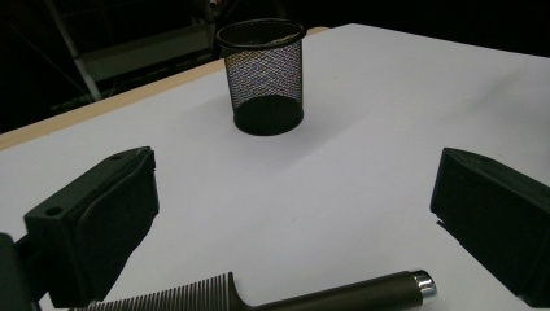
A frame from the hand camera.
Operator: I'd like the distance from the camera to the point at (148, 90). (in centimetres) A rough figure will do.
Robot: It's roughly 47 cm from the lens.
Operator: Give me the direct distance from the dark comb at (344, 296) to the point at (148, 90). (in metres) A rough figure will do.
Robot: approx 0.44 m
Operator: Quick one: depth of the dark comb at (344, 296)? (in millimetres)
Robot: 155 mm.
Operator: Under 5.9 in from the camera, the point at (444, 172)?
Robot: Yep
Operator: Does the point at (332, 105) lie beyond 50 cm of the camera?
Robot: Nope
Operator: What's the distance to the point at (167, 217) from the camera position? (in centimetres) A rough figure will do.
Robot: I'd say 23 cm.
